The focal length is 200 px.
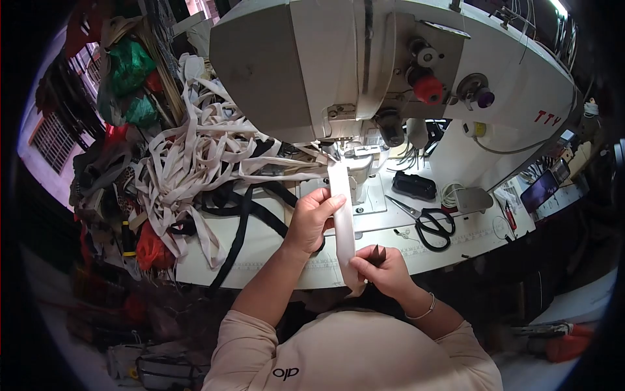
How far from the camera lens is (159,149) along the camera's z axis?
51.5cm

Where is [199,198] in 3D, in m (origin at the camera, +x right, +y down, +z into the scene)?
(-0.356, 0.022, 0.509)

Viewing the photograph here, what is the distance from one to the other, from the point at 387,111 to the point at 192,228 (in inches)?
21.58

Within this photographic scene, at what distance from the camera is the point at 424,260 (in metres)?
0.388

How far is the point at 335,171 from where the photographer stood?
0.305 meters

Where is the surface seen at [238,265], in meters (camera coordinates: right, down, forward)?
(-0.196, 0.178, 0.424)

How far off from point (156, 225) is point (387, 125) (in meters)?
0.633

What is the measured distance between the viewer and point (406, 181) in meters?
0.461

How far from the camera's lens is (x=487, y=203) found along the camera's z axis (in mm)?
338

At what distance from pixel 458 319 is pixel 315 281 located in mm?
318

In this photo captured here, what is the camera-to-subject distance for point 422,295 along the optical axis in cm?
26.7

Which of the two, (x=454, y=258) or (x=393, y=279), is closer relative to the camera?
(x=393, y=279)

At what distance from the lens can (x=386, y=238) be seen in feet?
1.392

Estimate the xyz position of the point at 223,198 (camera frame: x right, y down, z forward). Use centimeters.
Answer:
(-27.5, 2.1, 51.4)

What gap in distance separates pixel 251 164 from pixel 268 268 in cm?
30.2

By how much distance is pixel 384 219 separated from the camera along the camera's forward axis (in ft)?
1.447

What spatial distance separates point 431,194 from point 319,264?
318 mm

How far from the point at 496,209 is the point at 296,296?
640mm

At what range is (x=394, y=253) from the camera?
0.915ft
